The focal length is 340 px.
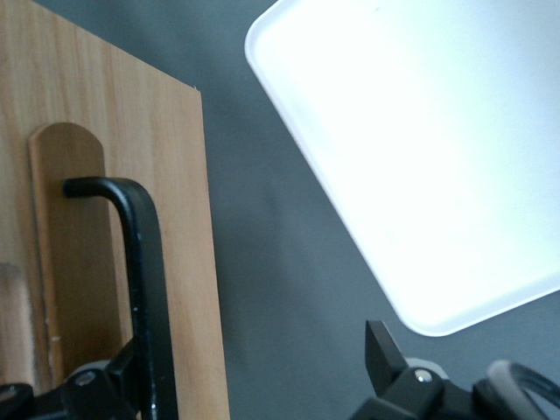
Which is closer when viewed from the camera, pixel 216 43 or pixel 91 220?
pixel 91 220

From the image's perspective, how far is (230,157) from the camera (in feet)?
1.326

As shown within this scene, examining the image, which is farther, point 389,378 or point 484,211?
point 484,211

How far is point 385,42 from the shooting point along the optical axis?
34.1cm

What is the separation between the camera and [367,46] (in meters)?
0.346

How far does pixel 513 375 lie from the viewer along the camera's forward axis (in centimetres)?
9.5

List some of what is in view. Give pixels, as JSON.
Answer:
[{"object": "black wire handle", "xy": [143, 263]}]

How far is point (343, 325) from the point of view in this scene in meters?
0.371

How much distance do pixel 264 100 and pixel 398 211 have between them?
19.3 centimetres

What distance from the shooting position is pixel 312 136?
0.370m

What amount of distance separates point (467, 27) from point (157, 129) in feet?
1.000

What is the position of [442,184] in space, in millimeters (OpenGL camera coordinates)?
(156, 26, -332)

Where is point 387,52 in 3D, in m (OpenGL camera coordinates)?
(0.105, 0.161, -0.341)

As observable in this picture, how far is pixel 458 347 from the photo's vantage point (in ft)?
1.101

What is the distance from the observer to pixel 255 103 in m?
0.390

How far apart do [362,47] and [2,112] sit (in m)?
0.321

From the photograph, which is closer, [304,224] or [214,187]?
[304,224]

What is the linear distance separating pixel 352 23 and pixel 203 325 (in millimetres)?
326
